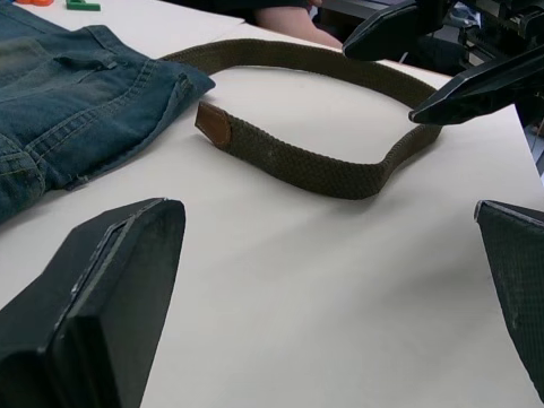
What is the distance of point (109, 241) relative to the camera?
7.2cm

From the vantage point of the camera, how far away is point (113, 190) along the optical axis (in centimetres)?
29.6

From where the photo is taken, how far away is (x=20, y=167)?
254 mm

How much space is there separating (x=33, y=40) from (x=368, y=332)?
436 mm

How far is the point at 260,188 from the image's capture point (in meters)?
0.311

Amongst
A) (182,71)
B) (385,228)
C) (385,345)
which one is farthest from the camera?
(182,71)

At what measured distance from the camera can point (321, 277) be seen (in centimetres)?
23.9

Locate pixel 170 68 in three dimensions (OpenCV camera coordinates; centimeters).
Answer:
(-9.3, -12.4, 40.9)

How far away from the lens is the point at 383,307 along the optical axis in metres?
0.224

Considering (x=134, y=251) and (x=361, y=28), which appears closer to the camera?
(x=134, y=251)

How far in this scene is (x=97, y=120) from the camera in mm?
321

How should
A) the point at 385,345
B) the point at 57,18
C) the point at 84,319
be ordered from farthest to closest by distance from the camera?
the point at 57,18 → the point at 385,345 → the point at 84,319

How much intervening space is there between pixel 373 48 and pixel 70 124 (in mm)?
205

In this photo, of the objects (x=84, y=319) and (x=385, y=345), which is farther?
(x=385, y=345)

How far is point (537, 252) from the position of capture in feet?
0.245

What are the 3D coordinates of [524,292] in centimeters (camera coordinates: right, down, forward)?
(4.7, 1.7, 7.9)

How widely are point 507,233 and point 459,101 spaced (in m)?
0.162

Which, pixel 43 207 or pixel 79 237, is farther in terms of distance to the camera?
pixel 43 207

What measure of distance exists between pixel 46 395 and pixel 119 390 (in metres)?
0.010

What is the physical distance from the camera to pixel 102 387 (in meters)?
0.065

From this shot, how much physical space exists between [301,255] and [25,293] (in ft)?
0.648

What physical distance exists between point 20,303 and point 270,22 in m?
0.883

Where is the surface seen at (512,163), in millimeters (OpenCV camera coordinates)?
(223, -38, 393)
